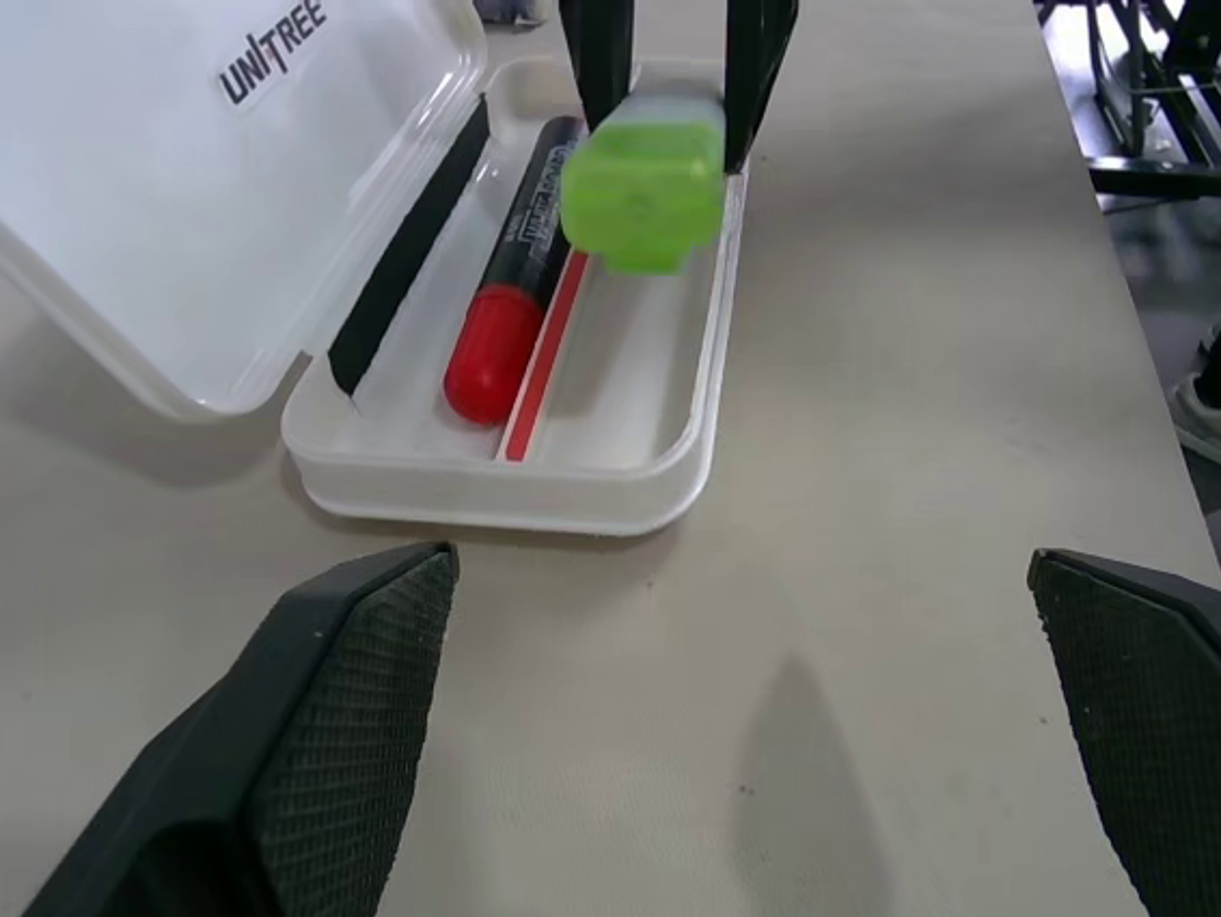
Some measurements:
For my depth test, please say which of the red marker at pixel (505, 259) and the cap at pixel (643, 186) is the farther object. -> The red marker.
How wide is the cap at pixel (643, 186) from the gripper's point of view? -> ~1.1 in.
